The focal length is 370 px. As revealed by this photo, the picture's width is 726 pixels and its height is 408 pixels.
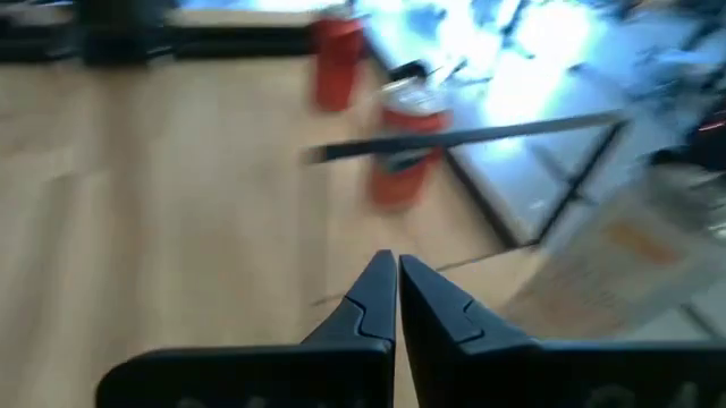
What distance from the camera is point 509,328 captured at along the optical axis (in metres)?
0.063

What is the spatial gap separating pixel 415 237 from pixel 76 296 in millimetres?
292

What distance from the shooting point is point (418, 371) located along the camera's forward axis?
8.1cm

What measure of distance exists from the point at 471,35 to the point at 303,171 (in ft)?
10.143

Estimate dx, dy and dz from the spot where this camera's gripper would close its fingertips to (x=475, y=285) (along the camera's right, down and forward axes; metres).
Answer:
(0.073, 0.045, 0.182)

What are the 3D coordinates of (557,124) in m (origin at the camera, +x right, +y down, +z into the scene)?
(0.111, -0.048, 0.217)

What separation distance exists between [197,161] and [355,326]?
391mm

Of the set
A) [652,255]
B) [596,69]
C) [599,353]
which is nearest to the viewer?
[599,353]

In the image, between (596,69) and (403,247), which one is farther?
(596,69)

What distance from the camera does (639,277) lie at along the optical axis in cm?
15.6

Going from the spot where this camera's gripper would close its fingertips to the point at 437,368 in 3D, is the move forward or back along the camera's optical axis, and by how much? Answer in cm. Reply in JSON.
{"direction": "back", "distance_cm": 4.2}

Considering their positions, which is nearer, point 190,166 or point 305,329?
point 305,329

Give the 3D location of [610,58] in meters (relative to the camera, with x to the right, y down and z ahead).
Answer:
(2.045, -1.247, 3.096)

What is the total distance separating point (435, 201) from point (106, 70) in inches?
18.33

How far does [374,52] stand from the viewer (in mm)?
619

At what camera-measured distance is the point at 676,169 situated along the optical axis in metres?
0.158

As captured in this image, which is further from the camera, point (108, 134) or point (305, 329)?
point (108, 134)

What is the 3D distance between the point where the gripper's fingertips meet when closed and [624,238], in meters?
0.106

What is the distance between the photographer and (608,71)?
114.05 inches

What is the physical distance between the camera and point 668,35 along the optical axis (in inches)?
143.37

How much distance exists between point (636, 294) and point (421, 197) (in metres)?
0.263

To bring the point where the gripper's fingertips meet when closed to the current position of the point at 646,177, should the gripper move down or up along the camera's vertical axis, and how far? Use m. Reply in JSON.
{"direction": "up", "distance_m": 0.030}

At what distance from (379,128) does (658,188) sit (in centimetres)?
22.5

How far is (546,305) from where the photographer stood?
0.206 meters

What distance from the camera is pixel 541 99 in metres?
2.451

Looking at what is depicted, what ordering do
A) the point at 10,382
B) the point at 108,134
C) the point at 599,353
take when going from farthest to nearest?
the point at 108,134 → the point at 10,382 → the point at 599,353

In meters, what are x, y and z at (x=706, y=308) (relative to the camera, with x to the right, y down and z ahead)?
(1.279, 0.395, 1.389)
